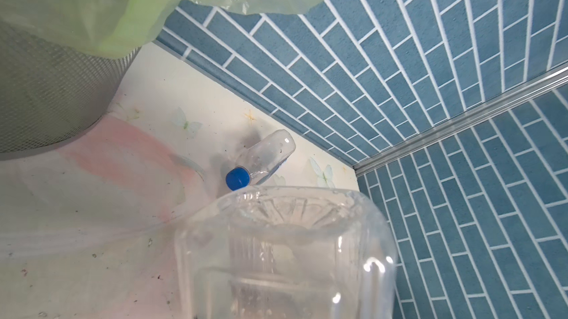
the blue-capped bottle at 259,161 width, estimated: 53 millimeters
